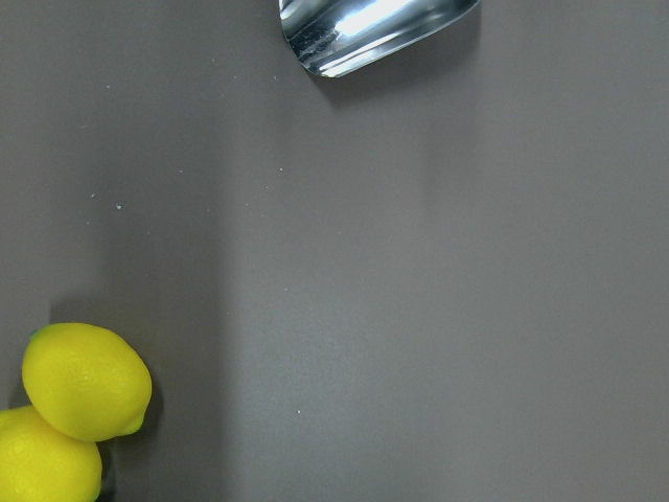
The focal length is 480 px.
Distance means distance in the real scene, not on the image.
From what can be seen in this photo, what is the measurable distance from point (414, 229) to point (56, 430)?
27.1 centimetres

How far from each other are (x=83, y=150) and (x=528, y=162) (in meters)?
0.314

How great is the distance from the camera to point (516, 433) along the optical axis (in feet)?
1.205

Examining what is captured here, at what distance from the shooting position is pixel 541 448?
1.210ft

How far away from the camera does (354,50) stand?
317 millimetres

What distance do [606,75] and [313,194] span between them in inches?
8.77

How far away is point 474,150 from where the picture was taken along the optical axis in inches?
13.50

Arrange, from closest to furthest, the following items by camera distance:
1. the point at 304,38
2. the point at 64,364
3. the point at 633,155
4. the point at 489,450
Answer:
the point at 64,364, the point at 304,38, the point at 633,155, the point at 489,450

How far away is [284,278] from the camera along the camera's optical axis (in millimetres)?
351

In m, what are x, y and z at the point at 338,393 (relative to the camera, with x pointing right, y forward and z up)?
(0.002, 0.361, -0.108)

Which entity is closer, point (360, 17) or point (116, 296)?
point (360, 17)

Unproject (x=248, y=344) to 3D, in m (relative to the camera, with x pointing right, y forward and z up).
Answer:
(-0.064, 0.355, -0.070)

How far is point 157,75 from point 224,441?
0.883 ft

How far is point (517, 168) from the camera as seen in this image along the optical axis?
0.345 metres

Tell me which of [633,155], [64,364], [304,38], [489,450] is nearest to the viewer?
[64,364]

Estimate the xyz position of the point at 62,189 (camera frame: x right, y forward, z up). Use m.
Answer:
(-0.193, 0.340, 0.042)

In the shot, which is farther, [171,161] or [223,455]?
[223,455]

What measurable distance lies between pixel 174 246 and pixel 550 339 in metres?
0.284

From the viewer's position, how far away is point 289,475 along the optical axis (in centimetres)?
36.7

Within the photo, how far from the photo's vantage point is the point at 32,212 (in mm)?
342

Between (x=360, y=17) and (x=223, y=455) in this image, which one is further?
(x=223, y=455)

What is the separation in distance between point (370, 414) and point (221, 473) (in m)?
0.122

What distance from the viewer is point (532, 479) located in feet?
1.219
